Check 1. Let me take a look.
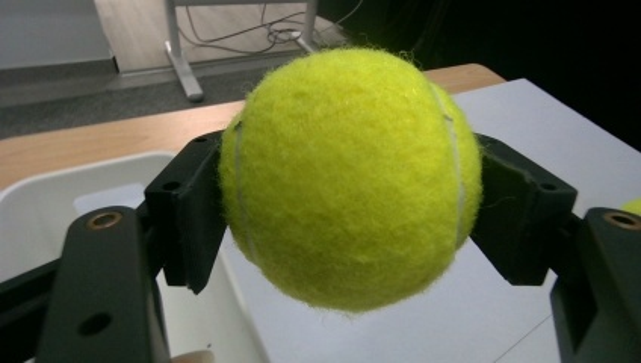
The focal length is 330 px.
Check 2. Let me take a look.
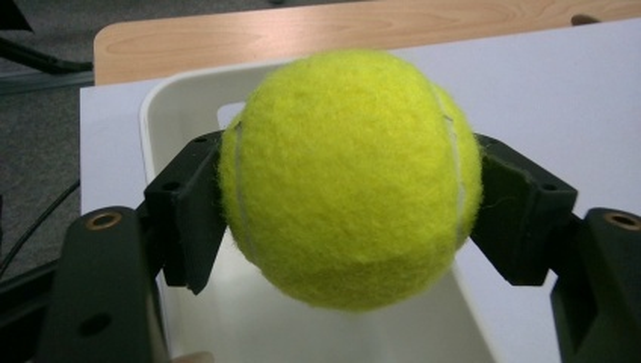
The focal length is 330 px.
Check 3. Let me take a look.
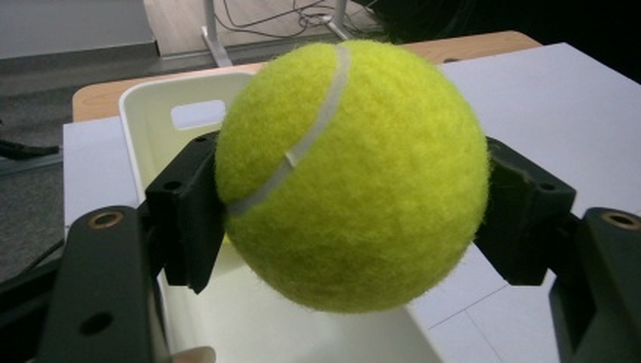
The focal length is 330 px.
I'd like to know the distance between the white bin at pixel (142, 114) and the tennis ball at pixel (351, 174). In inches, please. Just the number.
8.6
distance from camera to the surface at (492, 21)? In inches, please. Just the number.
54.3
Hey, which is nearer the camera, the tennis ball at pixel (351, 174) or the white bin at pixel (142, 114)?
tennis ball
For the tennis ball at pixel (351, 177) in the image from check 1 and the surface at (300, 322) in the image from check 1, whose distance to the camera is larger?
surface at (300, 322) in the image from check 1
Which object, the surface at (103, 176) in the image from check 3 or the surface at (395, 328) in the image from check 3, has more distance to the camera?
surface at (103, 176) in the image from check 3
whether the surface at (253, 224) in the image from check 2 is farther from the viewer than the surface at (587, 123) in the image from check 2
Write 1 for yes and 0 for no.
0
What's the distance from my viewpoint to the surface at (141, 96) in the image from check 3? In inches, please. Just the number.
8.9
